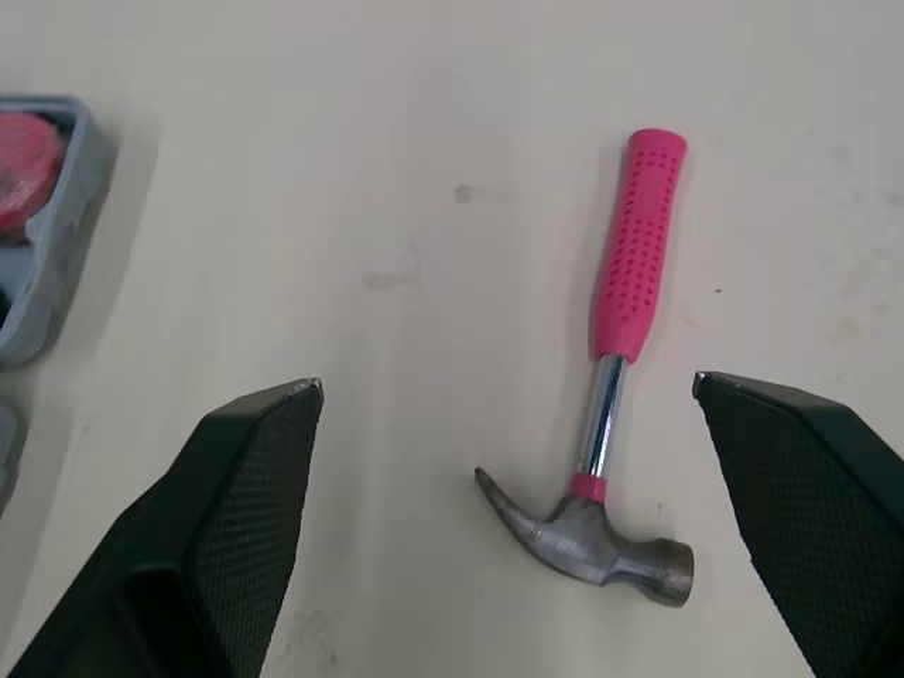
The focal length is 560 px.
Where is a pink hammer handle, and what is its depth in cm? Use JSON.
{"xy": [636, 253], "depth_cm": 22.1}
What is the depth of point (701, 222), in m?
0.239
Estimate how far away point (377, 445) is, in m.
0.209
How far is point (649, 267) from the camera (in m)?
0.218
